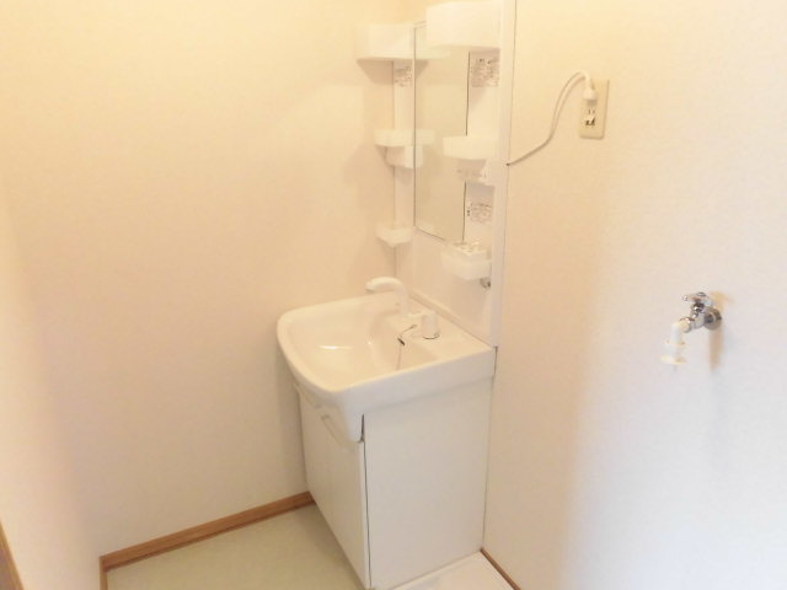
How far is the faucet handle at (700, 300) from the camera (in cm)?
98.1
